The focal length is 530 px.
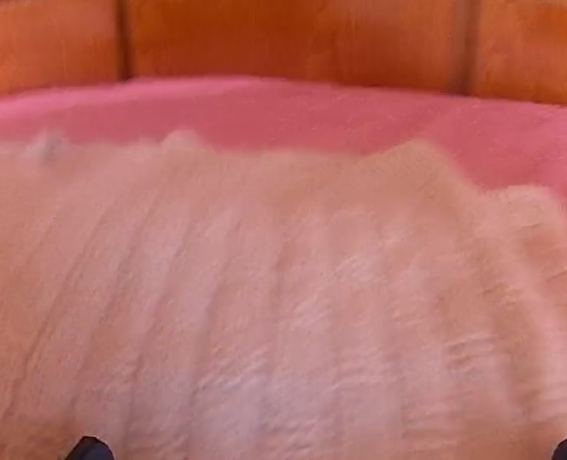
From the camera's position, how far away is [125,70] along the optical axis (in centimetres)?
55.1

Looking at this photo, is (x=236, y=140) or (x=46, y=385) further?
(x=236, y=140)

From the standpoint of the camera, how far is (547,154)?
0.359m

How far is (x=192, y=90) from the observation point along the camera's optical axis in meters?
0.520

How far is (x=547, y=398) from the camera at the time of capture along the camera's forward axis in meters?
0.122

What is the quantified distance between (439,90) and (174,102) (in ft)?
0.952

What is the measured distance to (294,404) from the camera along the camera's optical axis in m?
0.129

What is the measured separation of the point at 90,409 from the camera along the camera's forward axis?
0.412ft

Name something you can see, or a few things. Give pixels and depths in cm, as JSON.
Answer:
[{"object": "small cream knitted sweater", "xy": [178, 340], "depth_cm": 14.4}]

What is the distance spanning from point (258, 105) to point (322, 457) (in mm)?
371

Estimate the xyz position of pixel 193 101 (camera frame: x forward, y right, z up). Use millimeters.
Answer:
(476, -84, 120)

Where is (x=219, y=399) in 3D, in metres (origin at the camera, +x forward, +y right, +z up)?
(0.129, -0.017, -0.043)

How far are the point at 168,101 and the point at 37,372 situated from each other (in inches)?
15.09

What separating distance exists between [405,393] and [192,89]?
0.451 meters

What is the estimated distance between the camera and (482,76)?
551mm

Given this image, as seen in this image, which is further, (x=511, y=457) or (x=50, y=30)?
(x=50, y=30)

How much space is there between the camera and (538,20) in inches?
20.30

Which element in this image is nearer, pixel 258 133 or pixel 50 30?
pixel 258 133
